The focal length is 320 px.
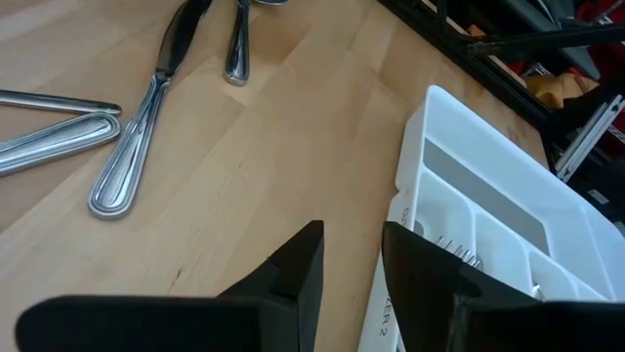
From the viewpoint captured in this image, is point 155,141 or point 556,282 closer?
point 155,141

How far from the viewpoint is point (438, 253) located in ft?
0.253

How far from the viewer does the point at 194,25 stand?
0.851 feet

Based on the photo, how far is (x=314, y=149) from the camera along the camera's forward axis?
0.260m

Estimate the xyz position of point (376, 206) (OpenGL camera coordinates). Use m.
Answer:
(0.051, -0.023, -0.262)

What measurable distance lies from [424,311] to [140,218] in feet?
0.507

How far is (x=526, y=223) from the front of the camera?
1.181 ft

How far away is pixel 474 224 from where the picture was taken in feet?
0.775

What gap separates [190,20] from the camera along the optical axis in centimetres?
25.9

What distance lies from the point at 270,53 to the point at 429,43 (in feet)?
1.057

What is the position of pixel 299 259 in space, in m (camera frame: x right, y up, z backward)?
(-0.004, -0.019, -0.074)

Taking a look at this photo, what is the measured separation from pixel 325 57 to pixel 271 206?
197mm

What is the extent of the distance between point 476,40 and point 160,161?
51.8 centimetres

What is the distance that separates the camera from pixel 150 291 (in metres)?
0.155

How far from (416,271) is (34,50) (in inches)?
9.55

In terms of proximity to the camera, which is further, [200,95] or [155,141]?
[200,95]

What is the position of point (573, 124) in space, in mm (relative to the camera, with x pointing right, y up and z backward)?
(429, 91, -519)

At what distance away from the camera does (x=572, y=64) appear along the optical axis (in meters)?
0.751

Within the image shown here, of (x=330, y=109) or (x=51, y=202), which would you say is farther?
(x=330, y=109)

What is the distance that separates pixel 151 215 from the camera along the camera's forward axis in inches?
6.81

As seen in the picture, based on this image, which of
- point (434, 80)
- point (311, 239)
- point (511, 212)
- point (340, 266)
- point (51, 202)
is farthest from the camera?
point (434, 80)

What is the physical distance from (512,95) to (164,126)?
0.546m

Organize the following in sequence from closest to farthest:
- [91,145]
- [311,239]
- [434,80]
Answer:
[311,239]
[91,145]
[434,80]
